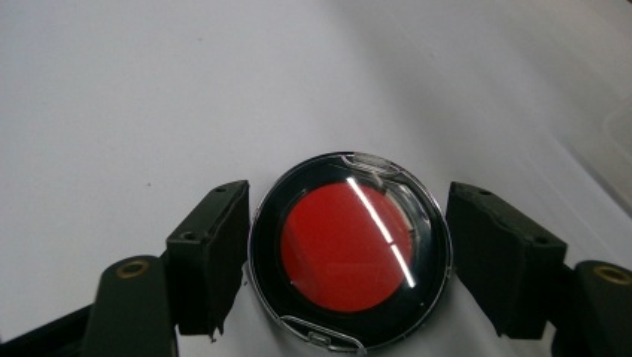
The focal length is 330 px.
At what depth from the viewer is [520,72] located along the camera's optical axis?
131mm

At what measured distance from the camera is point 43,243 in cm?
11.6

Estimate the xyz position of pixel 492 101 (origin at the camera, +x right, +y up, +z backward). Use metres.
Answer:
(0.069, 0.030, -0.126)

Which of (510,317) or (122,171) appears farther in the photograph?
(122,171)

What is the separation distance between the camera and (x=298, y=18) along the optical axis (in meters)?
0.152

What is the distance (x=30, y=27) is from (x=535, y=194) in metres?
0.240

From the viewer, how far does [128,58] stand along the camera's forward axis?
0.150 metres

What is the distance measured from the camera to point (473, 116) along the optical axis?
12.4 cm

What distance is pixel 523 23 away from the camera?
0.142 meters

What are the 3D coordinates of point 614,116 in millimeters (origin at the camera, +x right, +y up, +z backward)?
(112, 23, -120)

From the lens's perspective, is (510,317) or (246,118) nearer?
(510,317)

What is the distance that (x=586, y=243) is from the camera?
0.337ft

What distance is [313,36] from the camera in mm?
147

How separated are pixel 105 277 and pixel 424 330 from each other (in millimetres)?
84

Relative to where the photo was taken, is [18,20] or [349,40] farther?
[18,20]

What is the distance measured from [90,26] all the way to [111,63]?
3.1 centimetres

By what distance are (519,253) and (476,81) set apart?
0.092 m

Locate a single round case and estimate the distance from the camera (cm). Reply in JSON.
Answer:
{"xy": [351, 250], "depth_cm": 9.9}
